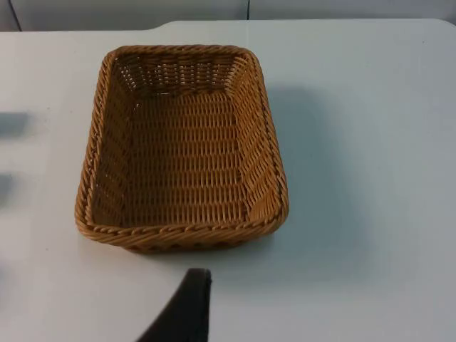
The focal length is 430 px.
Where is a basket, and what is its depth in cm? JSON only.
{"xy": [182, 233], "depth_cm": 39.8}
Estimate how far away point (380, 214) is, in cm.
48.7
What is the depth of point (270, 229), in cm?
41.0
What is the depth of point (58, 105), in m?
0.604
